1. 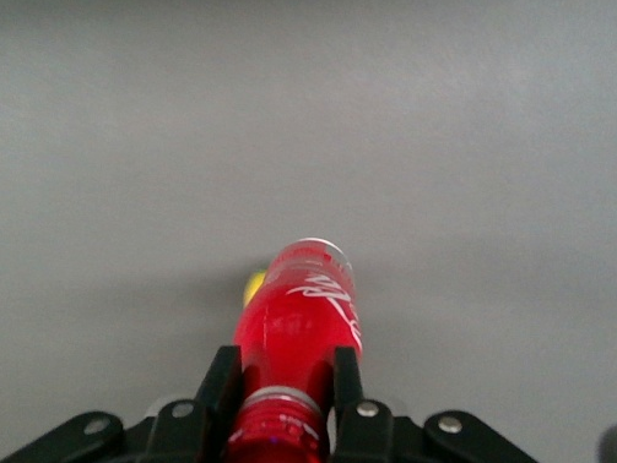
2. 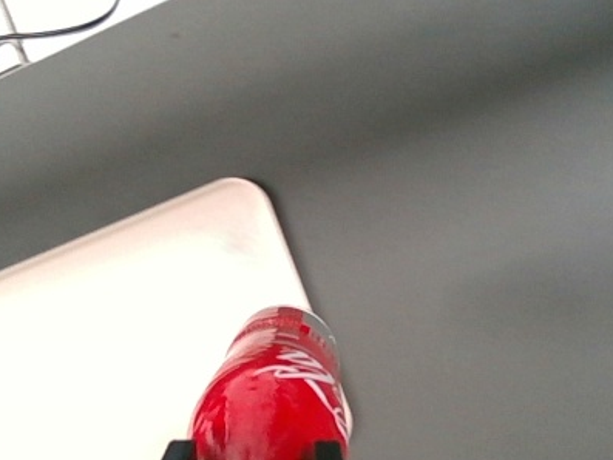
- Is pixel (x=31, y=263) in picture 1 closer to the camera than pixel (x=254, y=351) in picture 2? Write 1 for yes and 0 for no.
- 0
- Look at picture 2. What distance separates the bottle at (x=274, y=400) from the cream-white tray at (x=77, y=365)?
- 45.8 cm
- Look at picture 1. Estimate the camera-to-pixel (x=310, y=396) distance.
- 12.7 cm
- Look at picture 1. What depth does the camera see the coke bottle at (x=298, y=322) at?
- 15.6 cm
